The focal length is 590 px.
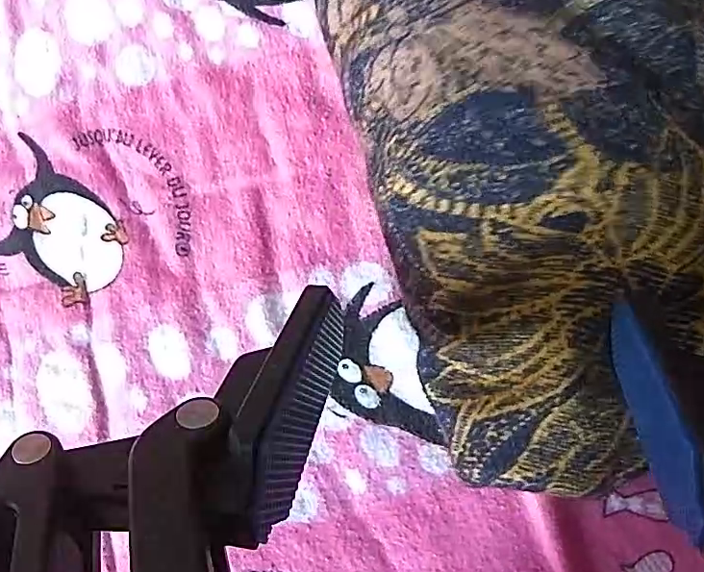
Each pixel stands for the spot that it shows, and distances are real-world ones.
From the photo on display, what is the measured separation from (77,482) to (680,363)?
3.70 inches

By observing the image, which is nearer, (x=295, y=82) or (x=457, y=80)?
(x=457, y=80)

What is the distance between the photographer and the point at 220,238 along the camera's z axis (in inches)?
6.80

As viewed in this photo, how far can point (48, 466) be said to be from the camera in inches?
2.93

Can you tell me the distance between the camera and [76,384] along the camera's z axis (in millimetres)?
163

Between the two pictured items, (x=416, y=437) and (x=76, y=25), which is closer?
(x=416, y=437)

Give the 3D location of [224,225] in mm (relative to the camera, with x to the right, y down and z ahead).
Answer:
(-38, -17, 174)

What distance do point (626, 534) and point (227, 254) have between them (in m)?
0.135

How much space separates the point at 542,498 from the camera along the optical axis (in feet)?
0.462

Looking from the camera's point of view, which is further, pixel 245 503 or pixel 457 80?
pixel 457 80

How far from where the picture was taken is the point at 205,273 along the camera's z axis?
6.72 inches

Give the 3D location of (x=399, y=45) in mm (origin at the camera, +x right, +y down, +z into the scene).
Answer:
(9, -50, 118)

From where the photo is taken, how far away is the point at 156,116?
0.581 feet

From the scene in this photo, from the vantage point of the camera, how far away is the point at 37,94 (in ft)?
0.572

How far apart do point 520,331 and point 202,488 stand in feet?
0.231

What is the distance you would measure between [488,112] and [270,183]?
8.2cm

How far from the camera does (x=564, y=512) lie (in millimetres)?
139

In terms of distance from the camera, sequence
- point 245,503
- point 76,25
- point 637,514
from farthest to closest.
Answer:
point 76,25 → point 637,514 → point 245,503

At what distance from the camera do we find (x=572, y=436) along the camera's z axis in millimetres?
114

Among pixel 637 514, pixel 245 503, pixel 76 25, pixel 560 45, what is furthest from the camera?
pixel 76 25

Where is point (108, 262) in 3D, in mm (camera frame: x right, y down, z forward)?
(-75, -4, 172)

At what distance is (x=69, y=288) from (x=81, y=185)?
33mm

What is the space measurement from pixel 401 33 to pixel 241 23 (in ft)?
0.265
